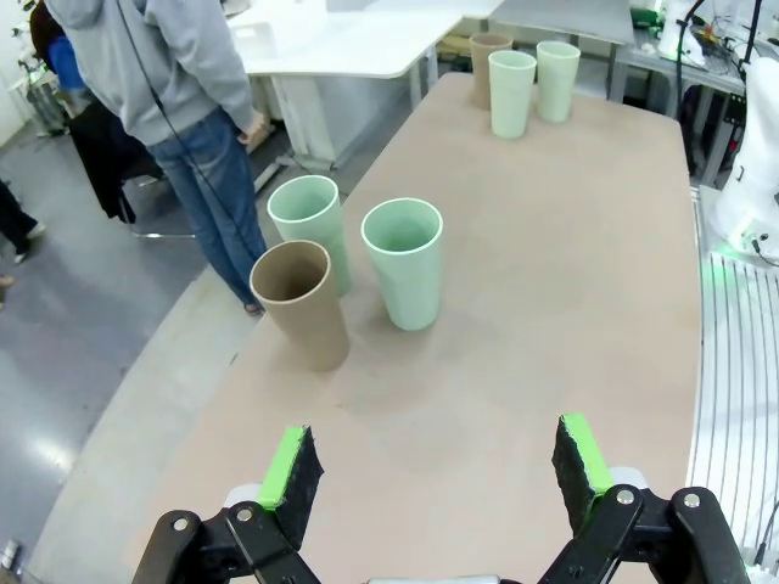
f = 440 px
(1) Given the location of the tan cup at pixel (293, 282), what camera-frame translation (left/right, up/down, forward/back) would bring the mint cup at pixel (402, 230) to it?
A. left: 4.9 inches, down: 2.5 inches and back: 0.8 inches
B. left: 4.9 inches, up: 2.5 inches and back: 0.8 inches
C. right: 4.9 inches, up: 2.5 inches and back: 0.8 inches
D. right: 4.9 inches, down: 2.5 inches and back: 0.8 inches
Solution: A
(2) Is the width of the tan cup at pixel (293, 282) shorter than 2 inches?
A. Yes
B. No
Solution: B
(3) Does the mint cup at pixel (402, 230) measure narrower than 5 inches?
A. No
B. Yes
Solution: B
